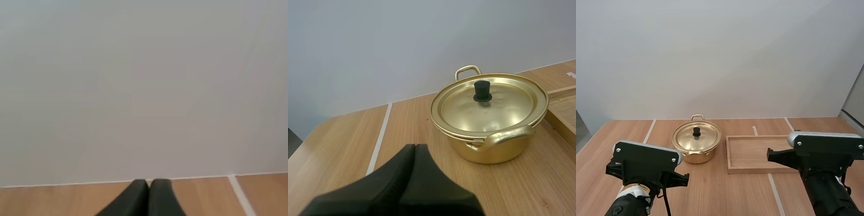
(1) What distance is there between point (x=242, y=97) and point (x=196, y=204) (inches)? Answer in JSON.
Solution: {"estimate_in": 7}
(2) What is the direct line distance between point (x=182, y=44) and point (x=92, y=112) (inches)? Answer in JSON.
Solution: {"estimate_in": 6}
(3) What distance separates point (x=205, y=49) from point (x=47, y=21) (inches)? Answer in JSON.
Solution: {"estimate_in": 8}
